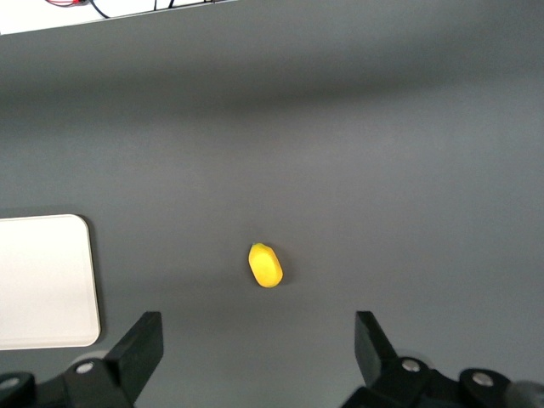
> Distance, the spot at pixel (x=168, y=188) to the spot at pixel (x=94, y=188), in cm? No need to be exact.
Somewhere around 13 cm.
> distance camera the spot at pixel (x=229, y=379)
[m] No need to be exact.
I'd estimate 0.62 m.
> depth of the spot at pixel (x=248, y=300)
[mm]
Roughly 603 mm.
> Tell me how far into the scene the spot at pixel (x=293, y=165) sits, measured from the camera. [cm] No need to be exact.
Approximately 58 cm.
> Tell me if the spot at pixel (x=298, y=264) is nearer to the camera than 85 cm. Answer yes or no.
yes
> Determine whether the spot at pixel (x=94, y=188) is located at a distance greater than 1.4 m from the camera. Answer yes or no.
no
